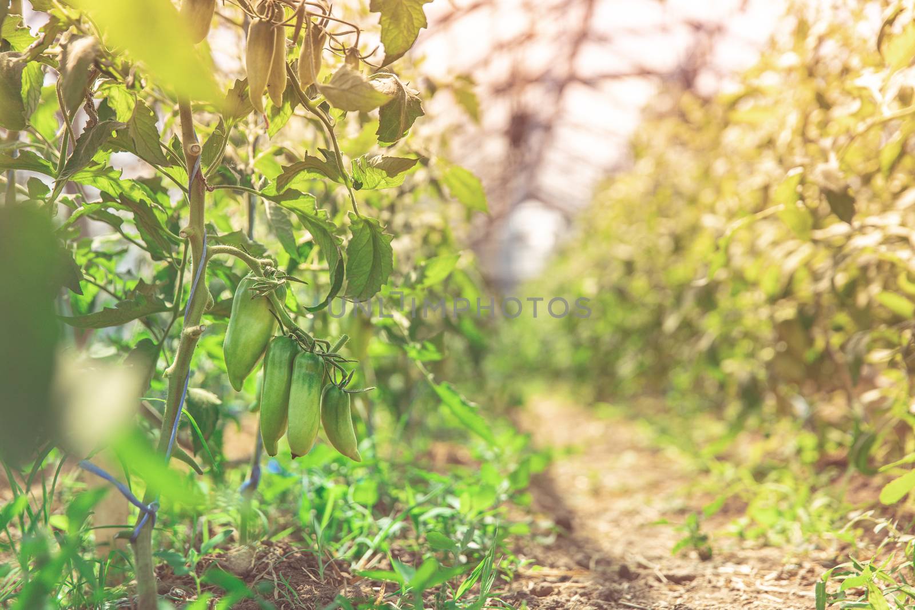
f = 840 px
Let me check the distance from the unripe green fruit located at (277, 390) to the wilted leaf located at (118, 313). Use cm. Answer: The distance is about 16.8 centimetres.
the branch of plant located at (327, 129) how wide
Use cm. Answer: 0.4 centimetres or so.
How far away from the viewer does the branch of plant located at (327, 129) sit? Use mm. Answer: Maybe 669 millimetres.
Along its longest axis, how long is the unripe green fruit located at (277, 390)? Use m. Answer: Probably 0.088 metres.
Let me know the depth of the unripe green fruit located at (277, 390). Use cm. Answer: Depth: 61.3 centimetres.
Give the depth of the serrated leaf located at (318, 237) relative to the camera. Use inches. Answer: 26.9 inches.
